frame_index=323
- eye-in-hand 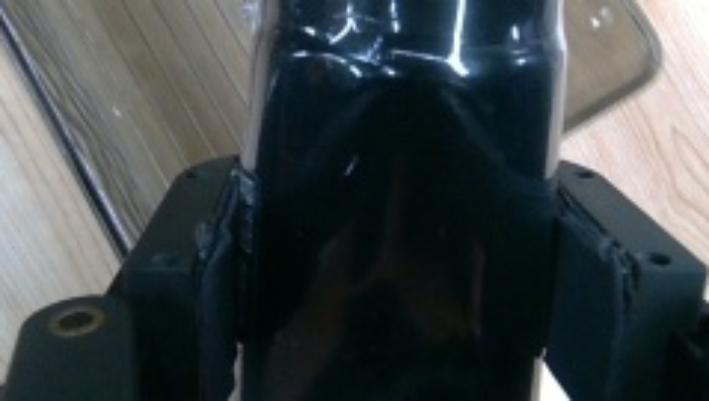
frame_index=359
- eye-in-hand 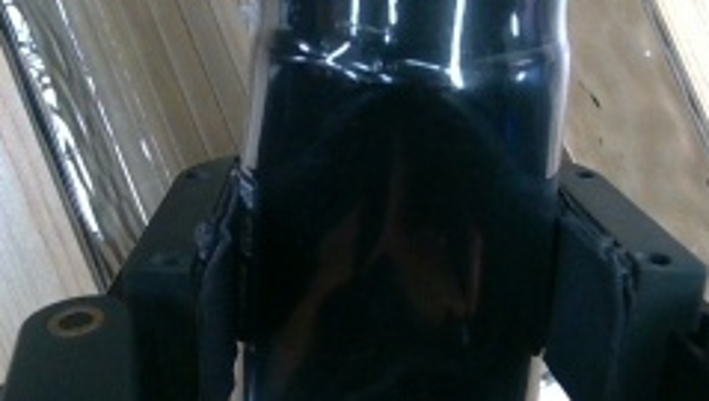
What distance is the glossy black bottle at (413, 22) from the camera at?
Around 2.8 inches
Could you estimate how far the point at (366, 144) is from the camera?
Around 2.9 inches
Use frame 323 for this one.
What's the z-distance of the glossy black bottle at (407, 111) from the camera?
Around 2.9 inches
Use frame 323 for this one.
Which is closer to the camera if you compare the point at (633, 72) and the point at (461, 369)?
The point at (461, 369)
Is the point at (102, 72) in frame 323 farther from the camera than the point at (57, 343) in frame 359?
Yes
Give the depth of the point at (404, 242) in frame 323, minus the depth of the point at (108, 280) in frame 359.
-5.7 inches
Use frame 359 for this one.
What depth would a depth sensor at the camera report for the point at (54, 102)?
Around 8.6 inches
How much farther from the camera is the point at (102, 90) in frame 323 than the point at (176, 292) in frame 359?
6.7 inches
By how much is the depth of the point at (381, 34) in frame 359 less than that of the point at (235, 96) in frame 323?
6.7 inches
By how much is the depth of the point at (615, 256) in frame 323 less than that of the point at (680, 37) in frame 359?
6.7 inches
